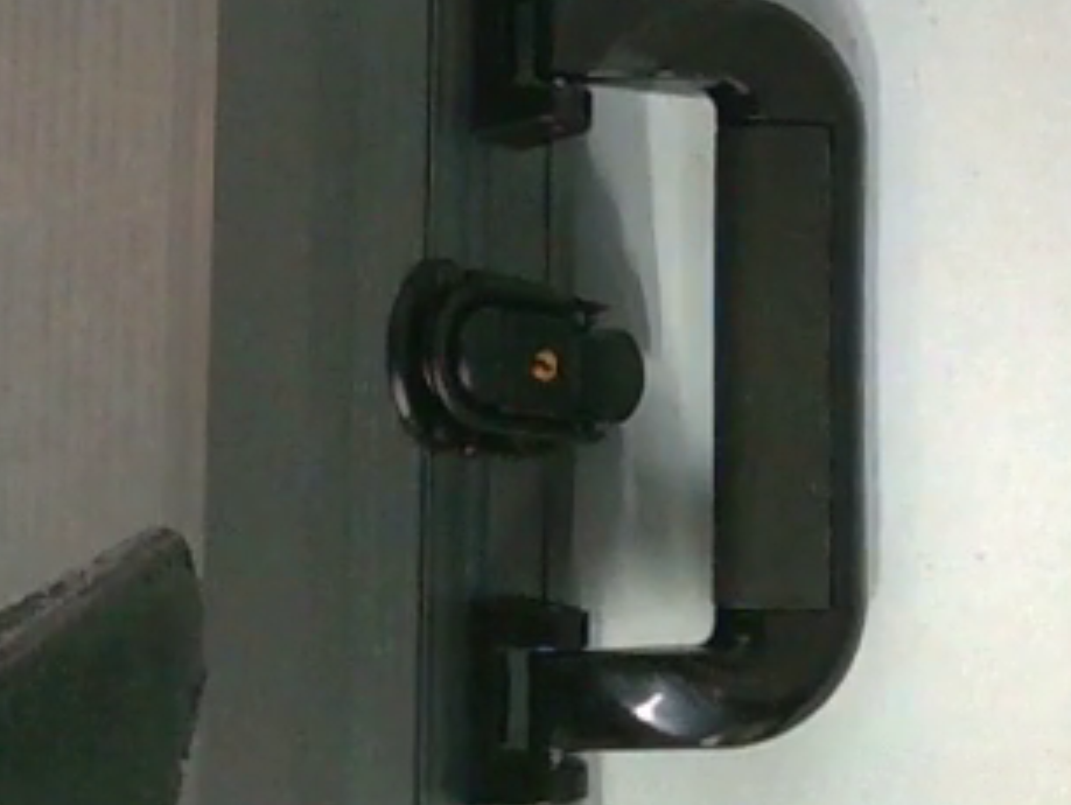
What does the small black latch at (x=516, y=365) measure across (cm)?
3.0
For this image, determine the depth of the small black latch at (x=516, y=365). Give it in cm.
26.1
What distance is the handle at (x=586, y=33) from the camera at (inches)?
10.6
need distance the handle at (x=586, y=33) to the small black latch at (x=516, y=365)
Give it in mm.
61
